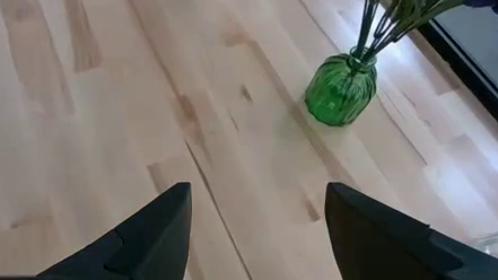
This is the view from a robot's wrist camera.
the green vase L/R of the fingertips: right
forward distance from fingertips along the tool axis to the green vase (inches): 10
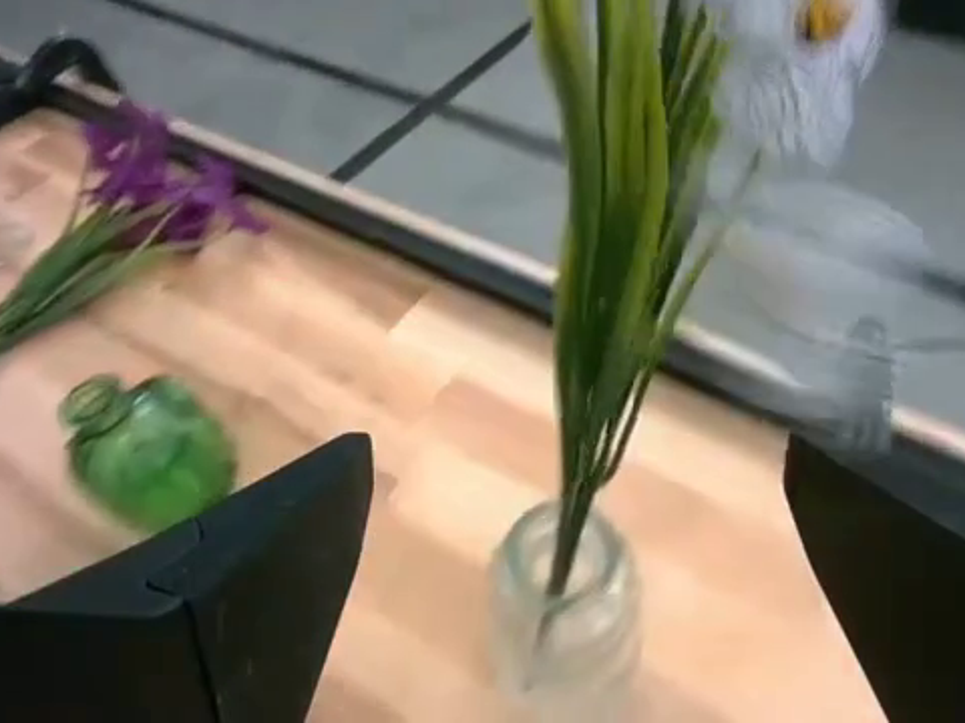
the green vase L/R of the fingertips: left
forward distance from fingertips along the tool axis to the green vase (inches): 7
